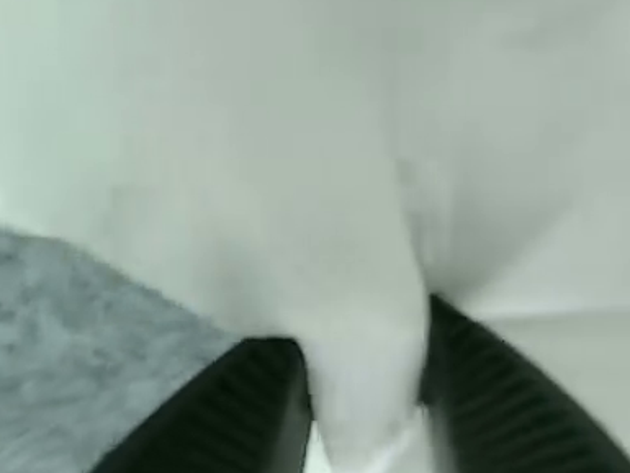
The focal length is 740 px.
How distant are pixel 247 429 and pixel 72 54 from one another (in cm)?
6.9

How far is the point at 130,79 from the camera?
0.115 metres

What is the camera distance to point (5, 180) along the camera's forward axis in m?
0.113

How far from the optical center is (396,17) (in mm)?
113

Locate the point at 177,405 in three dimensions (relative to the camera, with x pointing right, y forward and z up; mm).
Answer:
(-24, 139, -30)

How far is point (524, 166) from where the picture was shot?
134mm

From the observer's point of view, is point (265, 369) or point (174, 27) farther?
point (265, 369)

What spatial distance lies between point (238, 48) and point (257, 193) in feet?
0.090

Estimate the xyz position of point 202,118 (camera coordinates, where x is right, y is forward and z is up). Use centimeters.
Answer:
(-1.8, 12.1, 1.9)

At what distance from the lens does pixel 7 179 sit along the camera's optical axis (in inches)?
4.50

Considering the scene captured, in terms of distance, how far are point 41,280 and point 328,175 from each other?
0.048 metres

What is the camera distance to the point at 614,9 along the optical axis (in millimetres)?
87

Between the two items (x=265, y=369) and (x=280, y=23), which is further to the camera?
(x=265, y=369)

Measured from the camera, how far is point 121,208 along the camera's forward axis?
0.428 ft

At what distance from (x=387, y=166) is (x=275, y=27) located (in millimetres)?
33

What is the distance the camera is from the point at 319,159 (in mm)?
127

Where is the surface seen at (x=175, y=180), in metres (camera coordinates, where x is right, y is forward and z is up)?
(-0.023, 0.128, 0.009)

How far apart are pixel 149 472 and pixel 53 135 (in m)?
0.056

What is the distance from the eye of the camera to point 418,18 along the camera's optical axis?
0.373 ft
